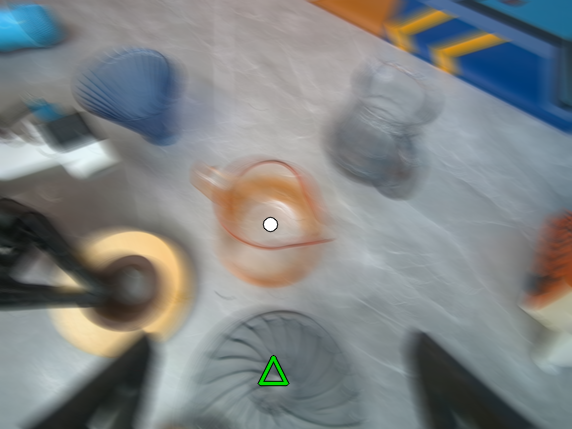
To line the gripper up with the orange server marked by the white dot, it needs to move 1.5 centimetres left.
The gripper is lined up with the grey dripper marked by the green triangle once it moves 0.8 centimetres left and 13.0 centimetres down.
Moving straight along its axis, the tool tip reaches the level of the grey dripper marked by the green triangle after 6.8 centimetres.
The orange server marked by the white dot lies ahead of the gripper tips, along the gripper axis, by 18.3 centimetres.
